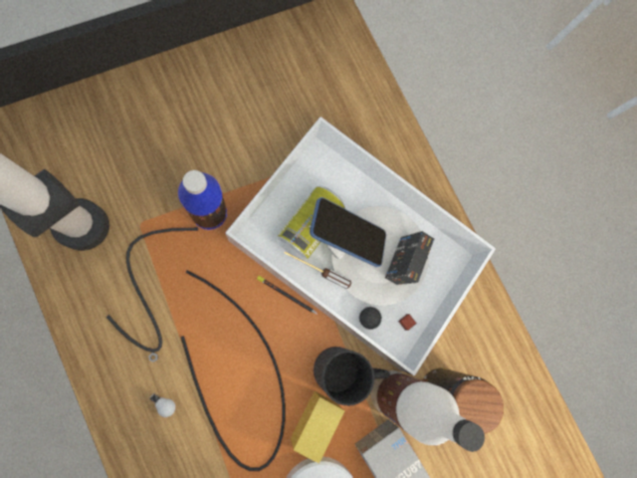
> Find the depth of the jar near (471, 396). (Unit: centimeters)
64.7 centimetres
> What depth would a depth sensor at the camera report for the can near (301, 222)? (Unit: centimeters)
74.2 centimetres
> Compare the depth of the spot at (305, 190) and the spot at (527, 316); which is closer to the camera?
the spot at (305, 190)
> What's the camera depth reading for the ball near (370, 318)? (Unit: centimeters)
75.3 centimetres
> Which is closest to the camera between the spot at (238, 284) and the spot at (424, 387)?
the spot at (424, 387)
> what is distance of the screwdriver near (329, 275) to the camera
(Unit: centimeters)
75.9 centimetres
> distance the spot at (305, 190) and the ball near (370, 318)
(Unit: centimeters)
25.9 centimetres
> Camera-to-spot at (162, 385) range? (Unit: centimeters)
73.1 centimetres
